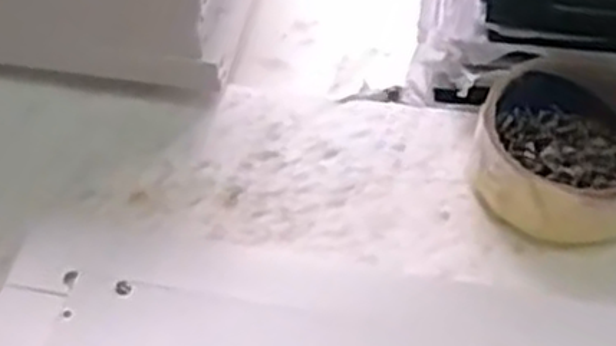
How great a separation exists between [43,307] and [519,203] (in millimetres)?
203

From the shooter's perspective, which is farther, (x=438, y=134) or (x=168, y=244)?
(x=438, y=134)

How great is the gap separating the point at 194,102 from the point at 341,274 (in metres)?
0.133

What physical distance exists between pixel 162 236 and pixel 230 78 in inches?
5.01

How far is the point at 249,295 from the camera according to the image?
40.0 centimetres

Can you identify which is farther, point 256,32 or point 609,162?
point 256,32

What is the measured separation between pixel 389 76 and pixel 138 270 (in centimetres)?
19.4

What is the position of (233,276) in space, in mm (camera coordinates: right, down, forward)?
(-31, 43, 407)

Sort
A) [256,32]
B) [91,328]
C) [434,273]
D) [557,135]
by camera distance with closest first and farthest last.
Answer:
1. [91,328]
2. [434,273]
3. [557,135]
4. [256,32]

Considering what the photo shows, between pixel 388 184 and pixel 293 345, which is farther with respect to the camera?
pixel 388 184

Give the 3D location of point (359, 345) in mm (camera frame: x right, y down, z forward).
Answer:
(20, 68, 386)

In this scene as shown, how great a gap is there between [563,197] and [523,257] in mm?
34

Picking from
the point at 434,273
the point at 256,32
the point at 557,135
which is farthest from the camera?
the point at 256,32

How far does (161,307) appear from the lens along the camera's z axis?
38.8 centimetres

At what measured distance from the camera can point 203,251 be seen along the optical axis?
1.370ft

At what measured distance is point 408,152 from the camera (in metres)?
0.467

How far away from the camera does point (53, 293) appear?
15.04 inches

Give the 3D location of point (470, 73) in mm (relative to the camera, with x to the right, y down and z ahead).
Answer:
(79, -48, 478)

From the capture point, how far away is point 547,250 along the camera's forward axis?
0.426 m

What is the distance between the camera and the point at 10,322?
371 mm

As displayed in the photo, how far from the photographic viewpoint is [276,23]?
1.796 ft

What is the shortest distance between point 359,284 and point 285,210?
2.14 inches

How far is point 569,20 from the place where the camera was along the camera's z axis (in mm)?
473
